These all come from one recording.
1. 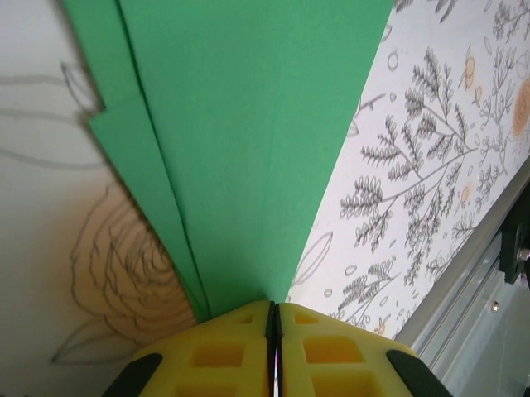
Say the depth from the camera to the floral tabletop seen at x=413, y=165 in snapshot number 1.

135 mm

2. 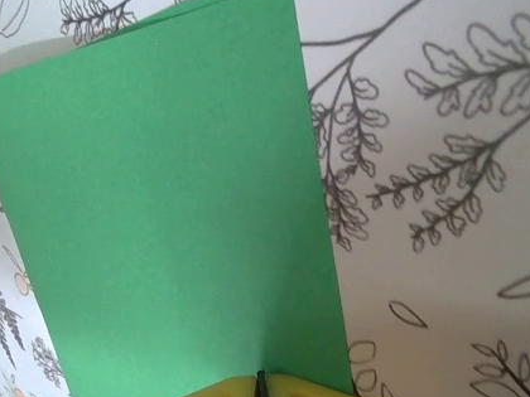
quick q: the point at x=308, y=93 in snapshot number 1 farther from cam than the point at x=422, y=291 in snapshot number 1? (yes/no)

no

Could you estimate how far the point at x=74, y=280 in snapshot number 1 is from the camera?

59 mm

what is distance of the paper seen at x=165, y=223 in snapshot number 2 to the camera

95 mm

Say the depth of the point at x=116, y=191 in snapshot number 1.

61 mm

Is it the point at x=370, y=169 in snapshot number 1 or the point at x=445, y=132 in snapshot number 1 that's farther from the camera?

the point at x=445, y=132 in snapshot number 1

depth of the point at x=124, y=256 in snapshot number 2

107 mm

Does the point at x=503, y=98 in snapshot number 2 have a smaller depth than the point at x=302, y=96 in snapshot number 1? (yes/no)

yes

